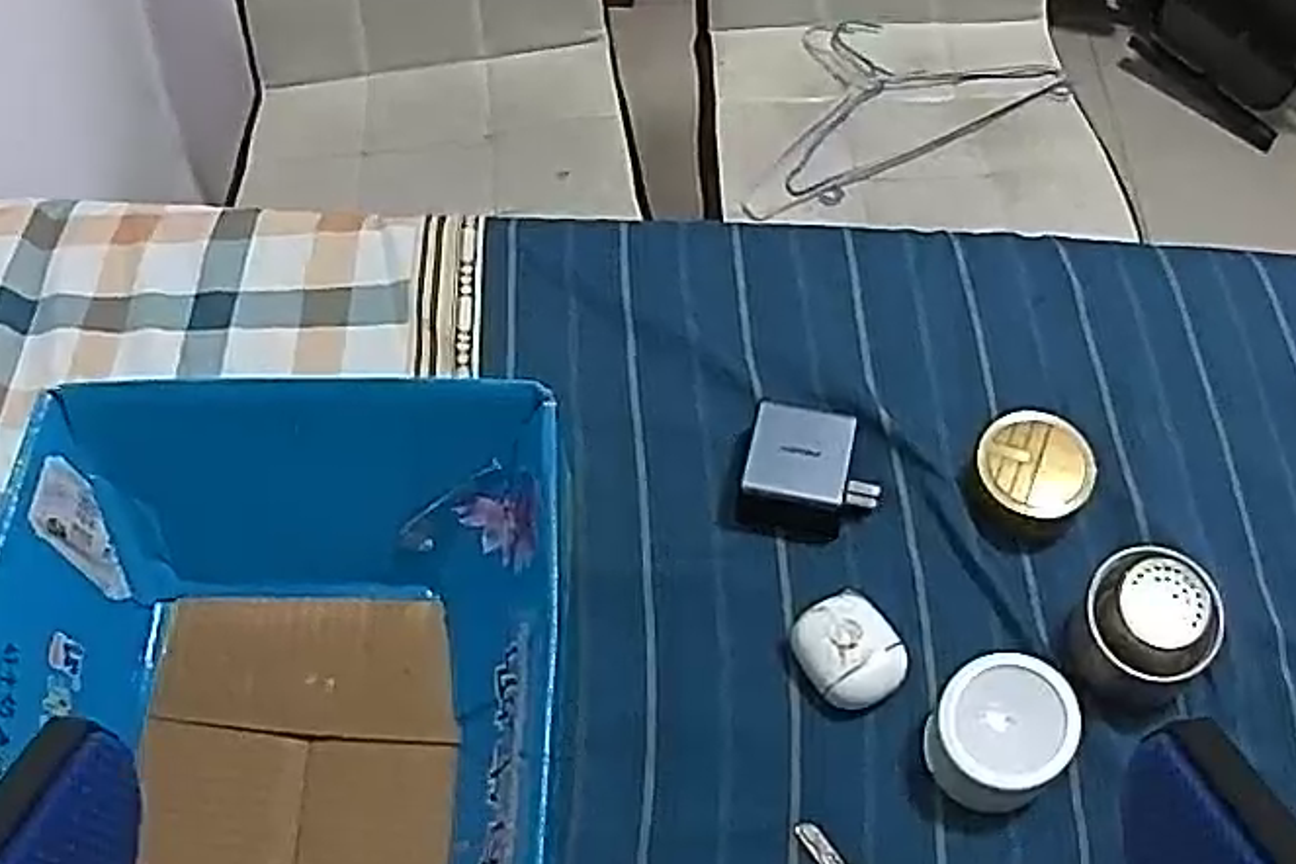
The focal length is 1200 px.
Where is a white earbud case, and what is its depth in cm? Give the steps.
Position in the image: (845, 646)
Opposite edges: (804, 610), (890, 696)
Size in pixels = sqrt((890 - 804)^2 + (696 - 610)^2) = 122 px
Physical size ≈ 6.0 cm
Depth = focal length * physical size / size in pixels = 1200 * 6.0 / 122 = 59.0 cm
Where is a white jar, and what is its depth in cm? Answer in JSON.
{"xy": [1005, 730], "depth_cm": 51.5}
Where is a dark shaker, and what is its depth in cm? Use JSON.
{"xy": [1158, 632], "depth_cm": 52.1}
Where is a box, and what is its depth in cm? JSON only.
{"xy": [513, 802], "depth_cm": 45.4}
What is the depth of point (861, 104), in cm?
124.7
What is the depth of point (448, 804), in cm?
53.3
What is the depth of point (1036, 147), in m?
1.21
